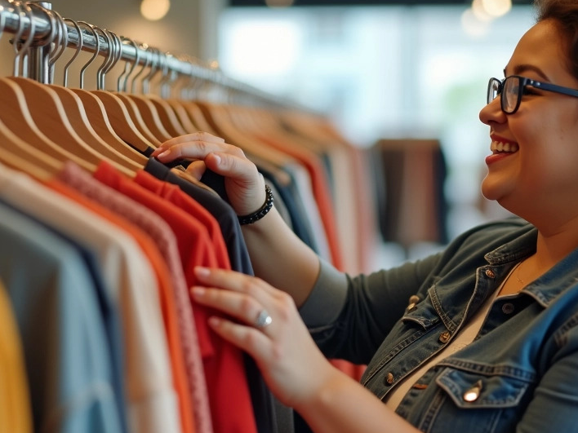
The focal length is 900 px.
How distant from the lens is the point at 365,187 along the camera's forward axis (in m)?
4.27

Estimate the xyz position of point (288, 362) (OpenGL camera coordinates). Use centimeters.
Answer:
(0, -20, -121)

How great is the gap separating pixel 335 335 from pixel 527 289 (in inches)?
21.5

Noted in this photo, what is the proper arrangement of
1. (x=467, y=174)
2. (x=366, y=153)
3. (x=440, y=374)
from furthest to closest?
(x=467, y=174)
(x=366, y=153)
(x=440, y=374)

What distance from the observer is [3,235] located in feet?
2.96

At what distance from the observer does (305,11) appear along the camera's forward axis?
545 inches

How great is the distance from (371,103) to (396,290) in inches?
486

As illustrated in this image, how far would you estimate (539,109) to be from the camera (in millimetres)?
1500

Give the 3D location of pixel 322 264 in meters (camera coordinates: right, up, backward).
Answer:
(0.07, -0.10, -1.87)

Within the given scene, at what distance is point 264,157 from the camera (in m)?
2.24

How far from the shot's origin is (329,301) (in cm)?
188

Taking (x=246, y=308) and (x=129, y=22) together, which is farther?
(x=129, y=22)

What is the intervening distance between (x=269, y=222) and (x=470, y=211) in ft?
33.3

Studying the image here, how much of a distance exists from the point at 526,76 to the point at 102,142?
716mm

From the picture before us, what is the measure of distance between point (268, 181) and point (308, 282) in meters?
0.25

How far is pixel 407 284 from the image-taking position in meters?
1.95

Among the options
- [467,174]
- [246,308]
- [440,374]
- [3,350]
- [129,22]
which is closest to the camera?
[3,350]

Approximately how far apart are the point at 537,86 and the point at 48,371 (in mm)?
973

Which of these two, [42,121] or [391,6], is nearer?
[42,121]

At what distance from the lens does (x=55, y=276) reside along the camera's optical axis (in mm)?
881

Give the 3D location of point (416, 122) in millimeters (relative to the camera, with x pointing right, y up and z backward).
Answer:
(1983, 1456, -13947)

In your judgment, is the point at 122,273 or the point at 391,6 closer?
the point at 122,273

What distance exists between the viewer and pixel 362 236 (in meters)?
3.85
